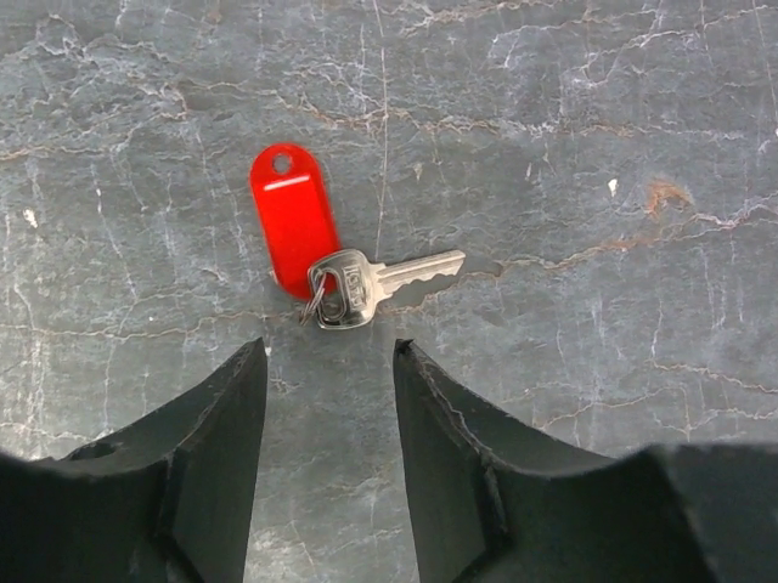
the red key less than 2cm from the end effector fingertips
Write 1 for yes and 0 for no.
0
